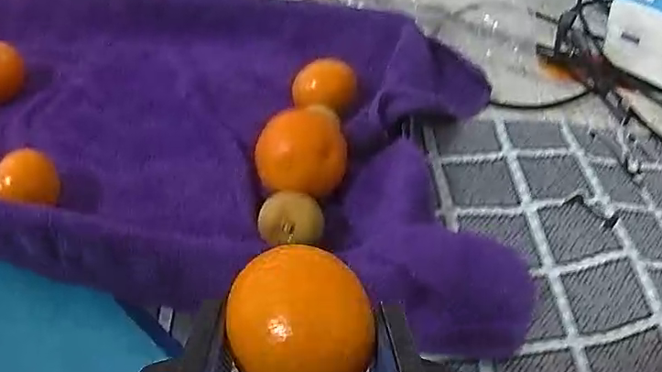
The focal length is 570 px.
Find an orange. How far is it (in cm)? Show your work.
Position in the image: (297, 312)
Edges: (233, 358), (364, 293)
Apparent size = √((364 − 233)² + (358 − 293)²) = 146 px
Actual size ≈ 2.8 cm
Distance from the camera = focal length × actual size / apparent size = 570 × 2.8 / 146 = 10.9 cm
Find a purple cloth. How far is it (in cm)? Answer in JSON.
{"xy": [149, 93], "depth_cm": 32.1}
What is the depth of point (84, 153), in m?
0.281
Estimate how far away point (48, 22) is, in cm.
36.5
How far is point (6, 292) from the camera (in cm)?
22.2
